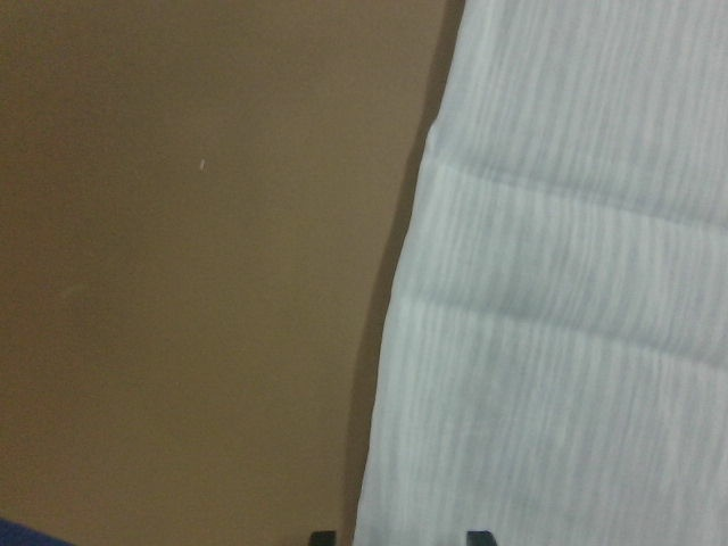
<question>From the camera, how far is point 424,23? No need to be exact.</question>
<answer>173 millimeters from the camera.</answer>
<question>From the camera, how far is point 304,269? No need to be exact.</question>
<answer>About 166 millimeters.</answer>
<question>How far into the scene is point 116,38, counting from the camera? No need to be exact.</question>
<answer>It's about 173 millimeters away.</answer>
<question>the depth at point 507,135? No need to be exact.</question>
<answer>It's about 167 millimeters away.</answer>
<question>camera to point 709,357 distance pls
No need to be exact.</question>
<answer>Its depth is about 161 millimeters.</answer>
